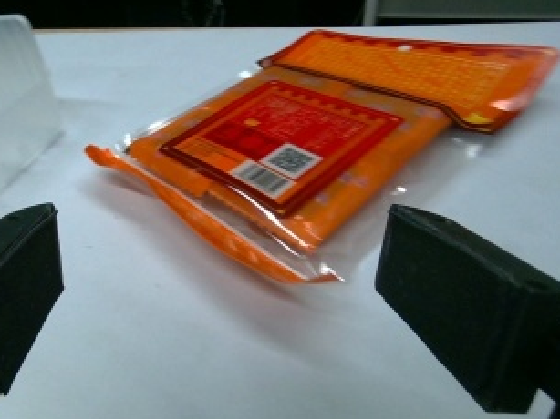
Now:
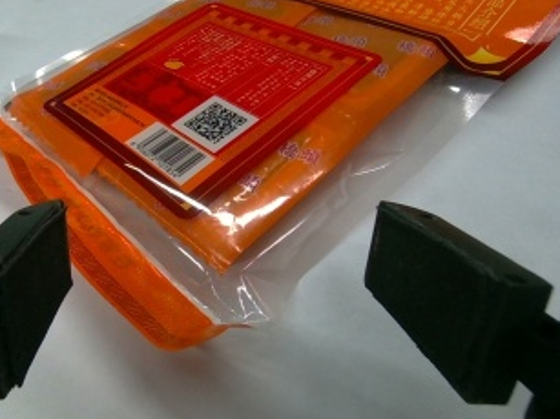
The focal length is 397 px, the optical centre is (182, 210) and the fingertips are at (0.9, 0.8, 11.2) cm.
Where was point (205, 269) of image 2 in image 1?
[296, 252]
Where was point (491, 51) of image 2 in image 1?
[481, 115]
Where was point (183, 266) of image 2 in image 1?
[280, 250]
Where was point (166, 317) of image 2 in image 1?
[276, 278]
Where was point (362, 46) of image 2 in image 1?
[388, 111]
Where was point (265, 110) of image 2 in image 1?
[325, 152]
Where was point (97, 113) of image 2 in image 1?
[202, 154]
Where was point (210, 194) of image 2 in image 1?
[295, 204]
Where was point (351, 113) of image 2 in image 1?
[386, 155]
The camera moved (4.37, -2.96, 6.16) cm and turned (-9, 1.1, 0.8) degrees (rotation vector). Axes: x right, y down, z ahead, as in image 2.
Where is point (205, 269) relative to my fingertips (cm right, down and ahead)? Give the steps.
Same point in image 1: (296, 252)
Lens distortion: small
Corrected for the turn = (296, 252) rotated by (9, -1.1, -0.8) degrees = (287, 188)
Parallax in x = 287 − 205 = 82 px
Pixels from centre = 287 − 182 = 105 px
Depth = (focal length × move right − pixels from centre × move ahead) / parallax = (397 × 4.37 − 105 × 6.16) / 82 = (1734.89 − 646.8) / 82 = 1088.09 / 82 = 13.3 cm
Right of the camera = (x − centre x) × depth / focal length = (205 − 182) × 13.3 / 397 = 0.8 cm
Down from the camera = (y − centre y) × depth / focal length = (269 − 210) × 13.3 / 397 = 2.0 cm
Offset = (right, down, depth) − fingertips = (0.8, 2.0, 13.3) − (0.9, 0.8, 11.2) = (-0.1, 1.2, 2.1) cm
Would the fingertips close on that exact spot? no
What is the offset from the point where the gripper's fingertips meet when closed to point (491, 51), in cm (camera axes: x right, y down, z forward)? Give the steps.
Same point in image 1: (481, 115)
Lens distortion: small
Corrected for the turn = (481, 115) rotated by (9, -1.1, -0.8) degrees = (483, 43)
Parallax in x = 483 − 491 = -8 px, too small to triangulate
Depth ≈ 17.3 cm
Right of the camera ≈ 13.6 cm
Down from the camera ≈ -7.0 cm
Offset = (right, down, depth) − fingertips = (13.6, -7.0, 17.3) − (0.9, 0.8, 11.2) = (12.7, -7.8, 6.1) cm
Would the fingertips close on that exact spot? no
